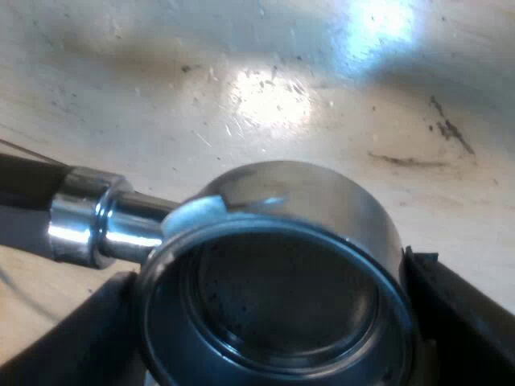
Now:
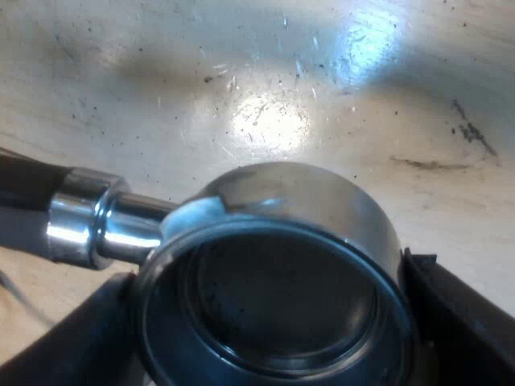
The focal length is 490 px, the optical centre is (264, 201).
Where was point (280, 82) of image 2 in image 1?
[257, 73]
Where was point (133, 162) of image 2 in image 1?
[113, 150]
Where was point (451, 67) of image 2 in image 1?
[430, 63]
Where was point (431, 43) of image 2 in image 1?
[410, 37]
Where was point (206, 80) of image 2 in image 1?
[184, 70]
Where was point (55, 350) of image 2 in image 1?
on the gripper
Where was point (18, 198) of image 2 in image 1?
moved
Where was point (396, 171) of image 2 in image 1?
[373, 167]
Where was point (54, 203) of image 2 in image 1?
moved
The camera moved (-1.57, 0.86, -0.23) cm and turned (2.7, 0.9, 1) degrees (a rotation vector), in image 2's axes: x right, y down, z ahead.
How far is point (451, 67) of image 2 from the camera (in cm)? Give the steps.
Same point in image 1: (430, 63)
Lens distortion: small
Corrected for the turn = (430, 63) rotated by (-2.7, -0.9, -1) degrees = (417, 86)
Disparity in x = 417 - 451 = -34 px
Pixels from centre = 417 - 264 = 153 px
Depth = (focal length * move right - pixels from centre * move ahead) / disparity = (490 * (-1.57) - 153 * (-0.23)) / (-34) = (-769.3 - (-35.19)) / (-34) = -734.11 / (-34) = 21.6 cm
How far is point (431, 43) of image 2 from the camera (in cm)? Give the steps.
Same point in image 1: (410, 37)
Lens distortion: small
Corrected for the turn = (410, 37) rotated by (-2.7, -0.9, -1) degrees = (397, 61)
Disparity in x = 397 - 431 = -34 px
Pixels from centre = 397 - 264 = 133 px
Depth = (focal length * move right - pixels from centre * move ahead) / disparity = (490 * (-1.57) - 133 * (-0.23)) / (-34) = (-769.3 - (-30.59)) / (-34) = -738.71 / (-34) = 21.7 cm
